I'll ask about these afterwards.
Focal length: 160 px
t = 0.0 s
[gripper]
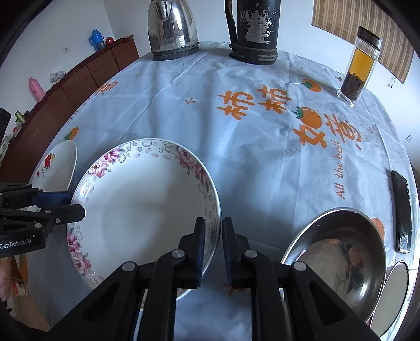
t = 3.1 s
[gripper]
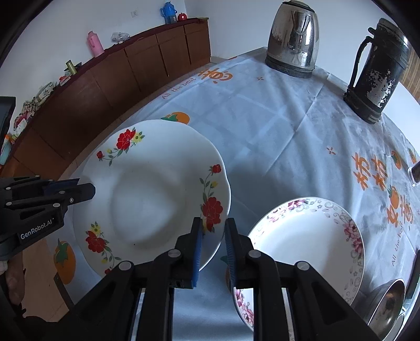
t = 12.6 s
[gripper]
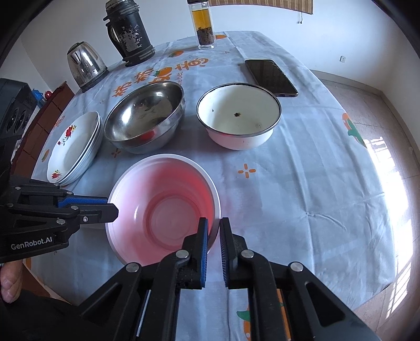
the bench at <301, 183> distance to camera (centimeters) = 17.4
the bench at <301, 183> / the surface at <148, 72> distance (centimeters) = 48.6
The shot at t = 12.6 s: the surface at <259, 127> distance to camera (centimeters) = 21.8
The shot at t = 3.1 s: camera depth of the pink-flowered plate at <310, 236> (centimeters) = 16.7
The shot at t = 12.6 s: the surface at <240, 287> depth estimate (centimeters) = 6.7
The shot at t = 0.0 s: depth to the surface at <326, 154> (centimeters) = 18.7
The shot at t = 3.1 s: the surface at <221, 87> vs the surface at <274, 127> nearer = surface at <274, 127>
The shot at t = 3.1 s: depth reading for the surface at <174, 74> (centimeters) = 171.0
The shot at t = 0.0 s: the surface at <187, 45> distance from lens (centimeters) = 35.5
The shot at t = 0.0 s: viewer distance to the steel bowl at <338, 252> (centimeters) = 11.0
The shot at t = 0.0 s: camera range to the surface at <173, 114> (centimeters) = 23.7
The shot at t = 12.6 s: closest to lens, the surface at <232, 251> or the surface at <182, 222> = surface at <232, 251>
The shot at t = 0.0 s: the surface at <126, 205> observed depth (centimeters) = 16.2
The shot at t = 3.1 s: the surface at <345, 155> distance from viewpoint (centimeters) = 22.1
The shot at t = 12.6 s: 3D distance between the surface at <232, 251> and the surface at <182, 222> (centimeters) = 10.2
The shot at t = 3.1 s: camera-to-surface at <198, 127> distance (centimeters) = 26.4
